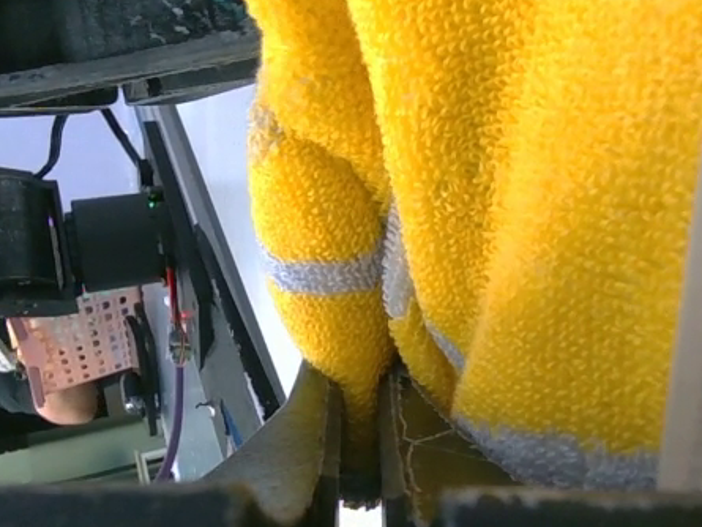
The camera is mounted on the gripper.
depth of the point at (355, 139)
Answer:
94 millimetres
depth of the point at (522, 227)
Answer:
81 millimetres
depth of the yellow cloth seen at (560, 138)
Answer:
75 millimetres
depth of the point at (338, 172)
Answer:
98 millimetres
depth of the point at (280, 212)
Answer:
102 millimetres
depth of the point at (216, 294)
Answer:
383 millimetres
